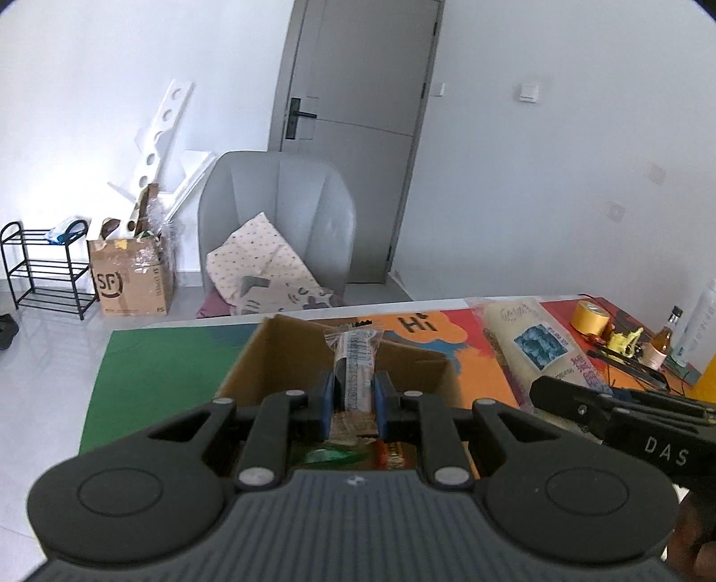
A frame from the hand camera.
distant one of the surface at (x=312, y=317), the surface at (x=469, y=388) - The surface at (x=312, y=317).
viewer distance to the surface at (x=383, y=394) - 11.4cm.
the surface at (x=301, y=117) z distance from camera - 155.8cm.
the surface at (x=380, y=104) depth value - 165.3cm.
greater camera distance (the surface at (x=286, y=20), the surface at (x=95, y=389)) - The surface at (x=286, y=20).
distance the surface at (x=312, y=317) to the surface at (x=301, y=117) - 149.0cm.
Euclidean the surface at (x=469, y=388)–the surface at (x=380, y=104) - 175.6cm.
